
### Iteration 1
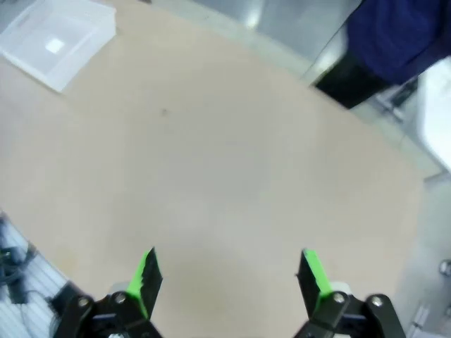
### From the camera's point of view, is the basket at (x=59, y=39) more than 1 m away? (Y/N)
N

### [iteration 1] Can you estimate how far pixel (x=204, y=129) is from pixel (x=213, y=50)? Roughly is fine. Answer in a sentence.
The vector from pixel (x=213, y=50) to pixel (x=204, y=129) has a length of 0.20 m.


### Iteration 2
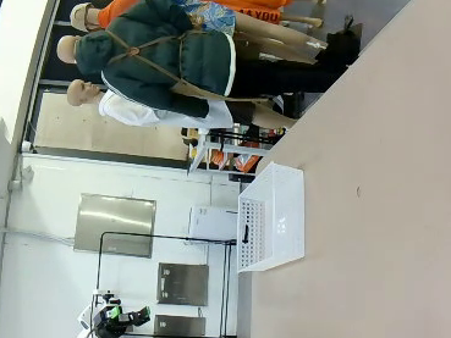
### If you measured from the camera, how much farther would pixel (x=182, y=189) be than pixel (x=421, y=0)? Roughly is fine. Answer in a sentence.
Pixel (x=182, y=189) is more remote from the camera than pixel (x=421, y=0) by 3.83 m.

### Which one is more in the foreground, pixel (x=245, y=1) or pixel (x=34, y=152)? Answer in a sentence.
When pixel (x=245, y=1) and pixel (x=34, y=152) are compared by distance to the camera, the closer is pixel (x=245, y=1).

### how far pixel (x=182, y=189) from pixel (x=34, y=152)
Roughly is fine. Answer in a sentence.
The actual distance between pixel (x=182, y=189) and pixel (x=34, y=152) is close to 1.53 m.

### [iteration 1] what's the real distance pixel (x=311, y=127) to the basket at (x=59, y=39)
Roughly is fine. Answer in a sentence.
The direct distance between pixel (x=311, y=127) and the basket at (x=59, y=39) works out to 0.64 m.

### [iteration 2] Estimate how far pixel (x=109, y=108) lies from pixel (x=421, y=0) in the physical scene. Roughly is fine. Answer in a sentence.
Going straight from pixel (x=421, y=0) to pixel (x=109, y=108) covers 2.03 m.

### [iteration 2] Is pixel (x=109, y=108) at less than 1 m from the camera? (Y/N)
N

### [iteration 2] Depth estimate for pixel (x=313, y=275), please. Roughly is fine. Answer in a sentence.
Looking through the camera, pixel (x=313, y=275) is about 0.84 m away.

